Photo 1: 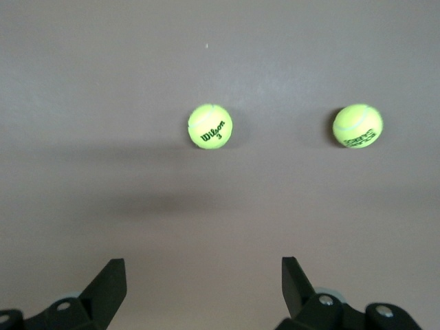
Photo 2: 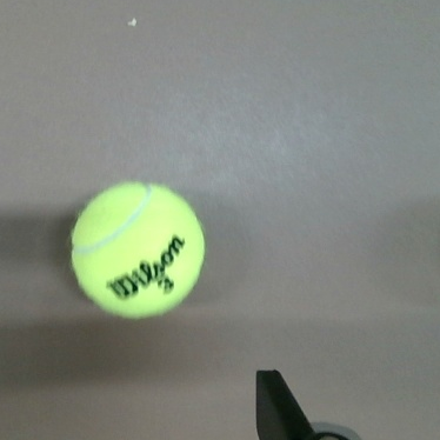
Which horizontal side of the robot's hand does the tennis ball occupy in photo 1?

Right.

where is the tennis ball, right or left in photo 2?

Left.

